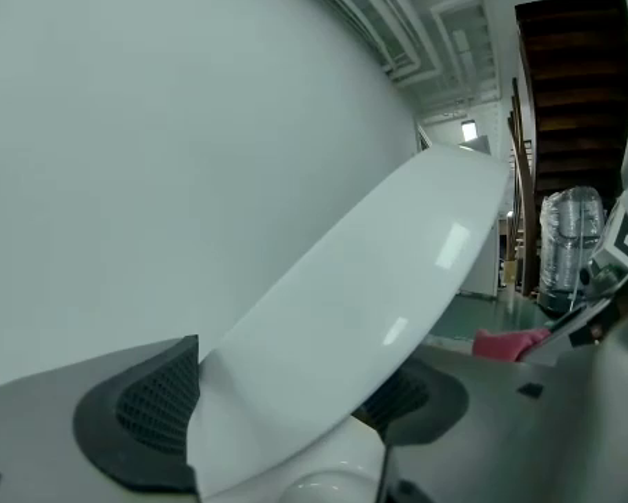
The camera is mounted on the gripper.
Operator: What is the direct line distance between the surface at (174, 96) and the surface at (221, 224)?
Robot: 40.7 centimetres
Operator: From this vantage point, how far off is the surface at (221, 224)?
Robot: 54.3 centimetres
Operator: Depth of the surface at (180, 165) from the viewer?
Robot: 44.9 centimetres
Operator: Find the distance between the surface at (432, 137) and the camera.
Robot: 270.1 centimetres
